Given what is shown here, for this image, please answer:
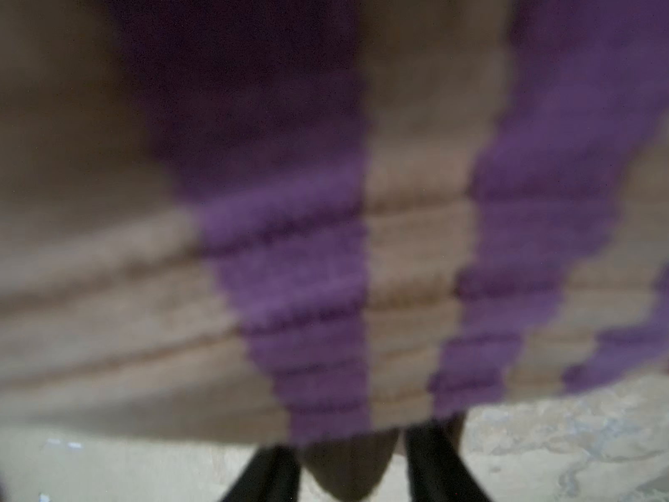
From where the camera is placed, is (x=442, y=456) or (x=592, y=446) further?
(x=592, y=446)

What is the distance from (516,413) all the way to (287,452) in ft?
0.254

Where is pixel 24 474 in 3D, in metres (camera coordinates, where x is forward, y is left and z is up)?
(0.142, 0.142, -0.096)

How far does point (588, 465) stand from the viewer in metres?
0.098

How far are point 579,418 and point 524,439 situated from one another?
0.76 inches

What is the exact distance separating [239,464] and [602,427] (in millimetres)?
137

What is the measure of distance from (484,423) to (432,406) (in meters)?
0.028

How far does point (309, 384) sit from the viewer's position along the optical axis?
0.251 feet

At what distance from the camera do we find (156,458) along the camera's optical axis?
0.126m

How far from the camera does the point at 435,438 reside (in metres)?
0.071

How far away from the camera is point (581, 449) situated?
96mm

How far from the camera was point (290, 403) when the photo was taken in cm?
7.9

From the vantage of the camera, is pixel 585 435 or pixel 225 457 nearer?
pixel 585 435

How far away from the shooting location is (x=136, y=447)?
0.406ft

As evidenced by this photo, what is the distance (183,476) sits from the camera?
0.129 m

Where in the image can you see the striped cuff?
(306,283)

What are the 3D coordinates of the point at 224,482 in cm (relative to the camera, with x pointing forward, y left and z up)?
(12.7, 4.7, -9.4)

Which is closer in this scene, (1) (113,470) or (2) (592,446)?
(2) (592,446)
